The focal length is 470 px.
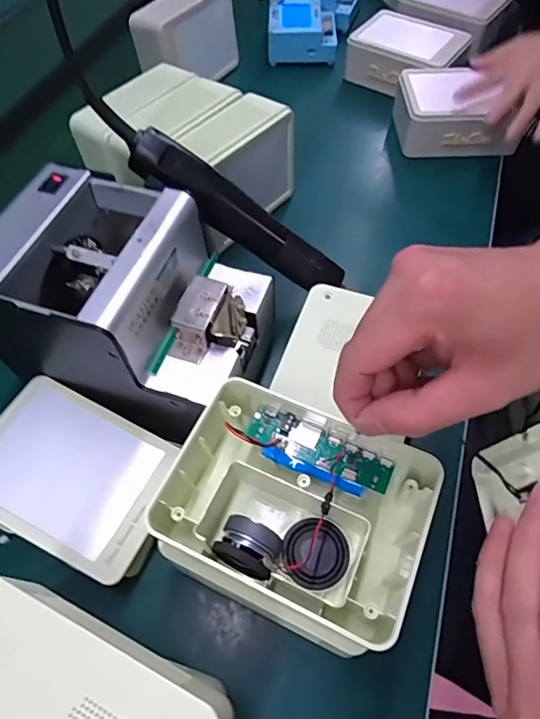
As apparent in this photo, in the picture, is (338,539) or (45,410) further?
(45,410)

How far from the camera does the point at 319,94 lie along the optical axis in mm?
709

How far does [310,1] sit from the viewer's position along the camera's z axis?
705 millimetres

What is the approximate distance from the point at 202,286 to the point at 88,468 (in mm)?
154

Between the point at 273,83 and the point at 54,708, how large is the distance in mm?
758

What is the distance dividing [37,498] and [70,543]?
4.0cm

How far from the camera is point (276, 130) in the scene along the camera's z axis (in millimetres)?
475

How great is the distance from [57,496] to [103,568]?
0.197 ft

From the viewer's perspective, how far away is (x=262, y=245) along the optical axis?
39.5cm

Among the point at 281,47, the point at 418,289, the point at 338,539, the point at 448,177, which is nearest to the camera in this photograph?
the point at 418,289

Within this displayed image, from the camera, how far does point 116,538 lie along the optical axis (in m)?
0.317

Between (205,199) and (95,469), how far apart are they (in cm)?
22.0

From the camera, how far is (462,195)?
0.626 m

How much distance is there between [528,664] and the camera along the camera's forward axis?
0.585 ft

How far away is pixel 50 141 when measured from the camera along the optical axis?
0.648 meters

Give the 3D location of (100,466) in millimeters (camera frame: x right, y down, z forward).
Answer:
(-122, 77, 340)

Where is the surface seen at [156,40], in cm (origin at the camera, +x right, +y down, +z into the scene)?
(-13.6, -38.0, 56.3)

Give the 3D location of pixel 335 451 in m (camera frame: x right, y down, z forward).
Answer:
(0.040, 0.057, 0.291)

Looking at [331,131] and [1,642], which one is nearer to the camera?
[1,642]

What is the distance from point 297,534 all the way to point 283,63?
666 mm

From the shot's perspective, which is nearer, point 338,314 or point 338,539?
point 338,539

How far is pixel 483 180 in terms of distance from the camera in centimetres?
60.2

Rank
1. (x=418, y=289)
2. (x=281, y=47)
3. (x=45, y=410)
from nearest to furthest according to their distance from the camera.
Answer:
1. (x=418, y=289)
2. (x=45, y=410)
3. (x=281, y=47)
